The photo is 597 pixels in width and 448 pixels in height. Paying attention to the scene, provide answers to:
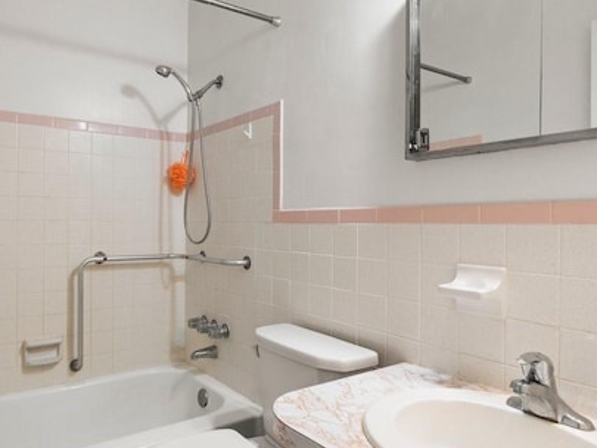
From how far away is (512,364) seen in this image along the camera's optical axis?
107 centimetres

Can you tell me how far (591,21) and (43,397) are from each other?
7.44 ft

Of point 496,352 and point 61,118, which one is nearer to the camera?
point 496,352

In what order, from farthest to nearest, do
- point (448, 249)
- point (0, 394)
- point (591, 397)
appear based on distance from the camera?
1. point (0, 394)
2. point (448, 249)
3. point (591, 397)

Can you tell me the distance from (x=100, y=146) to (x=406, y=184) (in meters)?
1.51

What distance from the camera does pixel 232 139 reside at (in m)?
1.97

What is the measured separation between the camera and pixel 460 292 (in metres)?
1.08

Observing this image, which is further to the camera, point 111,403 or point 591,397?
point 111,403

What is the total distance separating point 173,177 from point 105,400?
1.17 m

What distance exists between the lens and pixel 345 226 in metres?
1.45

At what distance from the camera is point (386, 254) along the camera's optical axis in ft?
4.37

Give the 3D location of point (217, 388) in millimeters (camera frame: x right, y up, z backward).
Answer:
(-386, -763, -1935)

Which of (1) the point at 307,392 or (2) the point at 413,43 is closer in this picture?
(1) the point at 307,392

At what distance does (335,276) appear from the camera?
1484 millimetres

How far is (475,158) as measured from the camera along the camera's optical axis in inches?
45.2

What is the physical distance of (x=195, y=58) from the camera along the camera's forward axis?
226 centimetres

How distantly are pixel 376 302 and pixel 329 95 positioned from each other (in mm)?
728

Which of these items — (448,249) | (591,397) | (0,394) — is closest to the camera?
(591,397)

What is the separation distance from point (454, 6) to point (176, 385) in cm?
198

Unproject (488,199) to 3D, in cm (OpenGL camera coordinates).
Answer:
(45, 6, -112)

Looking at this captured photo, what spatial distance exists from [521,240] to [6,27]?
2149 millimetres

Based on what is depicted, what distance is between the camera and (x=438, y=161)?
1.22 metres

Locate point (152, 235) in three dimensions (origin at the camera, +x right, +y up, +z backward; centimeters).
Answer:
(-80, -6, -221)
